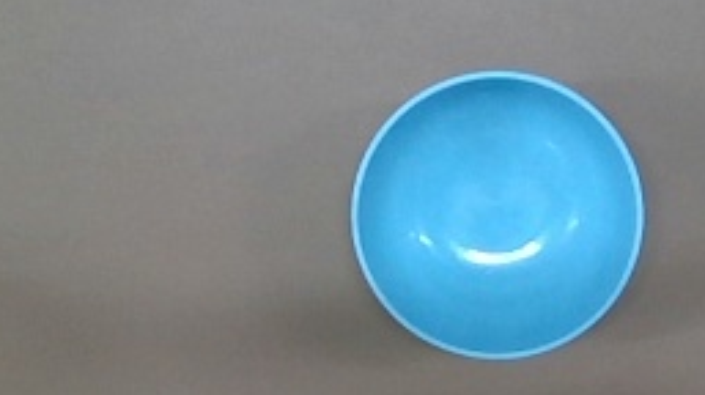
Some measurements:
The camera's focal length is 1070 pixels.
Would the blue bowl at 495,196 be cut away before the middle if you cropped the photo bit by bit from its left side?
no
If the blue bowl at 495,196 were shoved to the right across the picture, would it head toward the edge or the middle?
the edge
